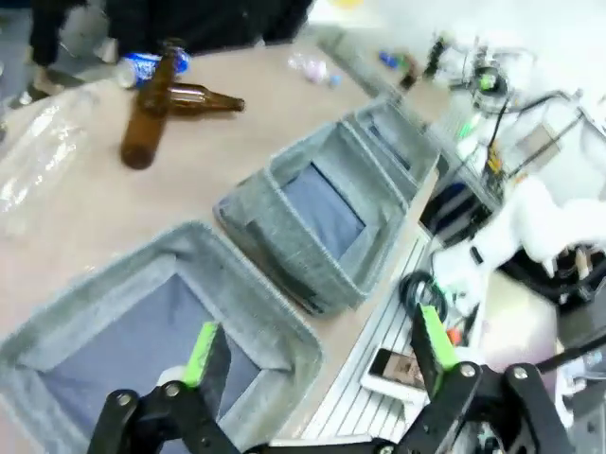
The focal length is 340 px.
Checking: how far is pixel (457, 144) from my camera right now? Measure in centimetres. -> ~185.6cm.
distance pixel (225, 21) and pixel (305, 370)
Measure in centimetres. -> ~71.4cm.
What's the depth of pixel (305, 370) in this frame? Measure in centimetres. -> ~37.3cm.
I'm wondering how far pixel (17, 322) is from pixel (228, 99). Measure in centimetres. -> ~47.6cm.
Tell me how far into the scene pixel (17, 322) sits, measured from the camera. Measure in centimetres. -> ~25.1cm.
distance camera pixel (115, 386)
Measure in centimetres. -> ~28.1cm.
